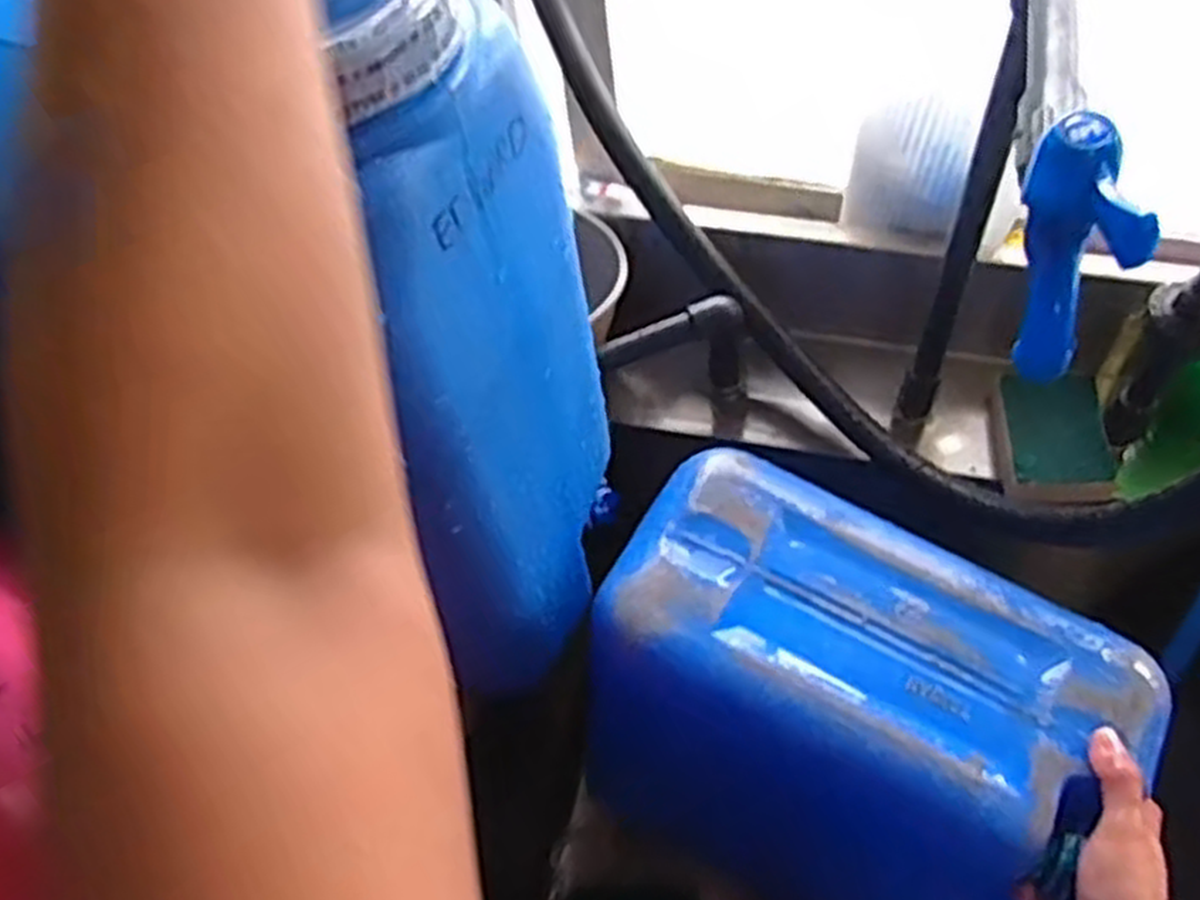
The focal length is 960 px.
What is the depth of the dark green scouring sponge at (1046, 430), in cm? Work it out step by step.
Opposite edges: (1070, 374), (1070, 505)
True size ≈ 9.7 cm
Size in pixels = 505 − 374 = 131 px
Depth = focal length × true size / size in pixels = 960 × 9.7 / 131 = 71.1 cm
